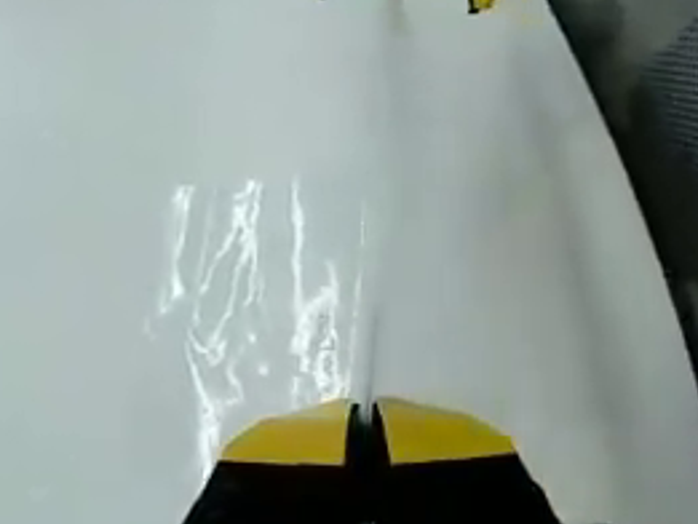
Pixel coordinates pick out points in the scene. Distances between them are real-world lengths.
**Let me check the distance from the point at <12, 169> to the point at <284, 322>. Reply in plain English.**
As the crow flies, the point at <12, 169> to the point at <284, 322> is 29.6 cm.

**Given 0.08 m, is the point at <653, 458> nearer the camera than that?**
nope

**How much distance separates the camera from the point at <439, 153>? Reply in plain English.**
The camera is separated from the point at <439, 153> by 27.7 cm.

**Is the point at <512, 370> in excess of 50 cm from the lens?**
nope

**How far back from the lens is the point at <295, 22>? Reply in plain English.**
The distance between the lens and the point at <295, 22> is 35.4 cm.

